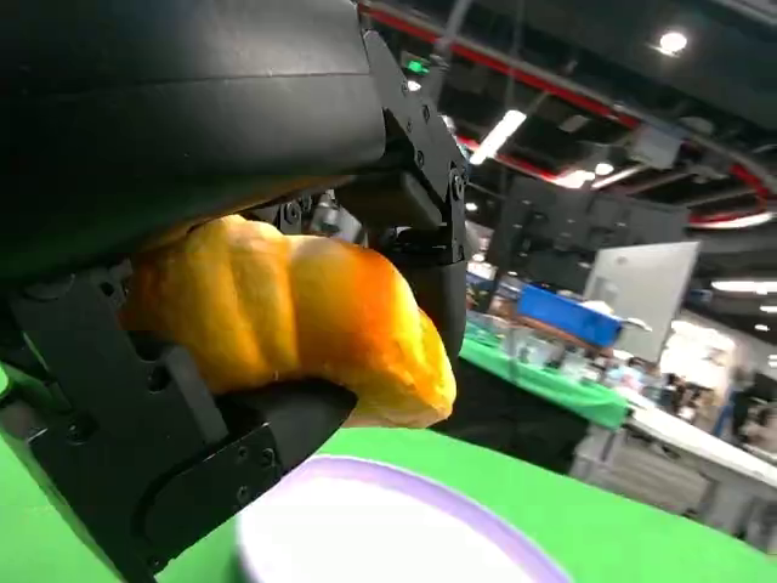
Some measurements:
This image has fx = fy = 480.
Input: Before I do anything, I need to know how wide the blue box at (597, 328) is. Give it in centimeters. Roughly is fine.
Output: About 7 centimeters.
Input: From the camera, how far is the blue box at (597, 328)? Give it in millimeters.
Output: About 1142 millimeters.
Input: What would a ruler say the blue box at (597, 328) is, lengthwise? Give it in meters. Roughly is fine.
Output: About 0.24 meters.
